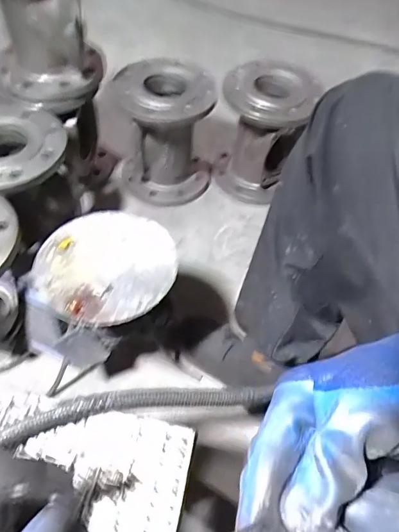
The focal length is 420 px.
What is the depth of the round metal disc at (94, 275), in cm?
52.0
